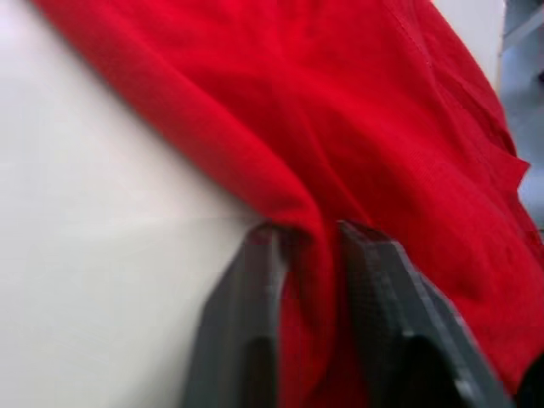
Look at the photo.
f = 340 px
Determine whether the spot at 376,77 is located at a distance greater than 20 cm from the camera.
no

How far do you reckon the spot at 460,117 is from the spot at 173,283, in cm?
14.5 cm

camera-to-spot at 478,131 minus camera-to-spot at 422,71, in cm?
2.5 cm

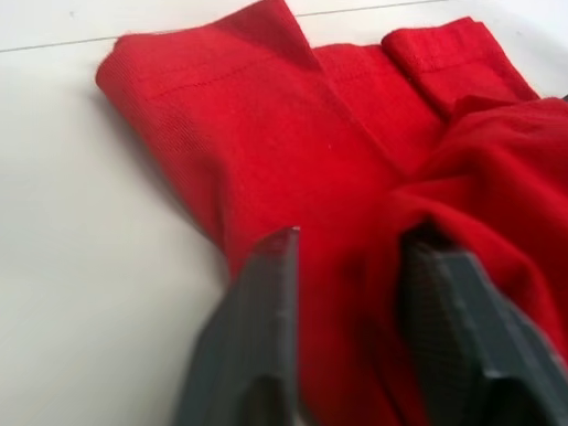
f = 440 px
Determine whether the spot at 310,407 is located at a distance greater than 10 cm from the camera.
no

How far do you reckon the spot at 347,146 is from the spot at 310,407, in cm?
8.0 cm

camera-to-spot at 362,54 minus camera-to-spot at 347,146, in cm?
3.7 cm

